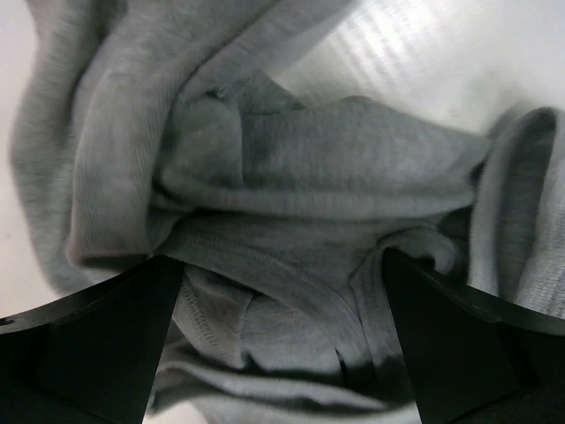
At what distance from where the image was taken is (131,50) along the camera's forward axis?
0.355ft

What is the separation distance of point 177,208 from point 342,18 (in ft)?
0.310

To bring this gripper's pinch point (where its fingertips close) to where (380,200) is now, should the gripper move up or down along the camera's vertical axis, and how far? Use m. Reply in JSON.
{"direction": "up", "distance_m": 0.024}

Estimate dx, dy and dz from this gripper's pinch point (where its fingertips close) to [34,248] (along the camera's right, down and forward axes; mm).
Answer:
(-109, -3, 2)

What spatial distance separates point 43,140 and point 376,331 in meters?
0.155

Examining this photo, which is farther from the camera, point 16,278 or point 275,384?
point 16,278

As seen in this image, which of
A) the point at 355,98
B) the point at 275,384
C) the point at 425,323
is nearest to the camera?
the point at 425,323

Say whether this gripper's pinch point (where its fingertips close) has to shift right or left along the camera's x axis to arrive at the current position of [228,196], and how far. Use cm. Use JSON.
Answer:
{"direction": "left", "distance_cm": 1.8}

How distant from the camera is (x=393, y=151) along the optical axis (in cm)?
12.7

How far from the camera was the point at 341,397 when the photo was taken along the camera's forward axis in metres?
0.148

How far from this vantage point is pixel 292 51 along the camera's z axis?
133 millimetres

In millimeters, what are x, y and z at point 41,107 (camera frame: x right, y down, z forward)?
(-94, -43, 133)

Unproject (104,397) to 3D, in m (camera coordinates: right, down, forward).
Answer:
(-0.046, 0.046, 0.088)

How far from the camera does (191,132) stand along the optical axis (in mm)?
116

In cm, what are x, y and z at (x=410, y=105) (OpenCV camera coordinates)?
(5.1, -4.5, 14.0)

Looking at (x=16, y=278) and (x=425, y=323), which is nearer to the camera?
(x=425, y=323)

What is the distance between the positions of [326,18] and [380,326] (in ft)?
0.388

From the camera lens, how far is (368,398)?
0.481 ft

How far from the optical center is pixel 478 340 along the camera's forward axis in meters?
0.077

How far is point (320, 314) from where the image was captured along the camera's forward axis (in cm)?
13.3

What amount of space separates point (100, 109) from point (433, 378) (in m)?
0.130

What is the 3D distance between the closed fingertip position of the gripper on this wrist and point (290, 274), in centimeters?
1.9

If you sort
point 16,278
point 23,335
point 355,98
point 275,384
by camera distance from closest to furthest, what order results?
point 23,335, point 355,98, point 275,384, point 16,278

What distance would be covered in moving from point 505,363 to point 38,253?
175 millimetres

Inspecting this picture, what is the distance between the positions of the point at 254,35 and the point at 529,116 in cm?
10.1

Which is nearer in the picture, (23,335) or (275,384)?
(23,335)

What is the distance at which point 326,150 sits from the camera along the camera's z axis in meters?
0.127
